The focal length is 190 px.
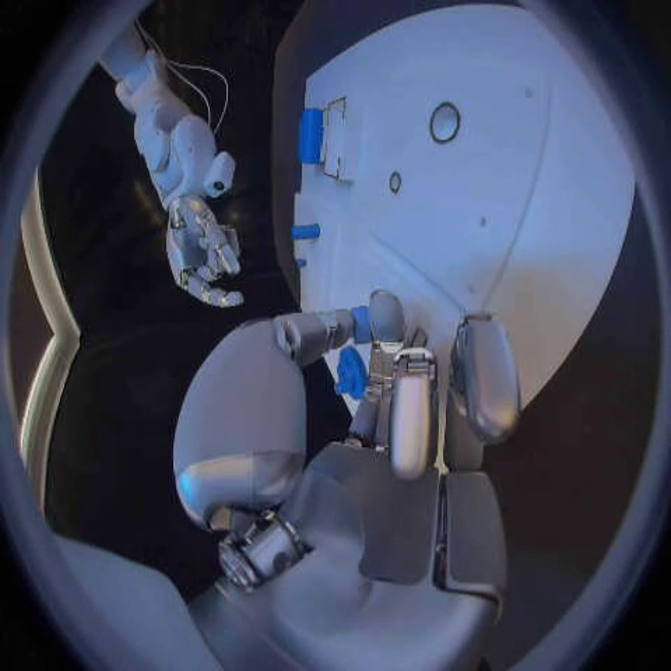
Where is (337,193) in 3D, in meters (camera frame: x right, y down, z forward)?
(-0.001, -0.133, 0.198)

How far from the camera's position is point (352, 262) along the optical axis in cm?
19.8

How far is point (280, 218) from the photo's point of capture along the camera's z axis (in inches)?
18.43

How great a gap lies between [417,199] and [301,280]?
1.016 ft

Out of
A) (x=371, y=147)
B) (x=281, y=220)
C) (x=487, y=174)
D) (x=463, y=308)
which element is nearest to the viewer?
(x=487, y=174)

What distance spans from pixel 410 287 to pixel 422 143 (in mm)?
84

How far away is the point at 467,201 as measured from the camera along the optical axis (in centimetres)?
8.0

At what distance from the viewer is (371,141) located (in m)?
0.13

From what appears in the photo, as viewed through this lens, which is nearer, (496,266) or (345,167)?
(496,266)

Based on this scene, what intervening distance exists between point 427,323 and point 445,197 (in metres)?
0.07

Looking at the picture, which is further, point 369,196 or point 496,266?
point 369,196

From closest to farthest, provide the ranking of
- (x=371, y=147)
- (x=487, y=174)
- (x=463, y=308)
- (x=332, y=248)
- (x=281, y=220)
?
(x=487, y=174)
(x=463, y=308)
(x=371, y=147)
(x=332, y=248)
(x=281, y=220)

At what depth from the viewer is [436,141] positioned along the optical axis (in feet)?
0.27

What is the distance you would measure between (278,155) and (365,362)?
0.47 metres

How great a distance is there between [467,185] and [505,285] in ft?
0.16

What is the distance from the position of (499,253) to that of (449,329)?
51mm

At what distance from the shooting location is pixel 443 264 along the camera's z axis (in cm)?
10.4

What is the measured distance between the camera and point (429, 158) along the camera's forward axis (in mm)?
91

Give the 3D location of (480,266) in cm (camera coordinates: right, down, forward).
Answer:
(7.8, -3.1, 8.4)

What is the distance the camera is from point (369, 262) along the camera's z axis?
174mm

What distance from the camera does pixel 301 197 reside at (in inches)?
11.09

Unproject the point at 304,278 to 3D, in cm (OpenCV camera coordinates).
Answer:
(-6.9, -9.0, 36.7)

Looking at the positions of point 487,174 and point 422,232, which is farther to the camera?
point 422,232
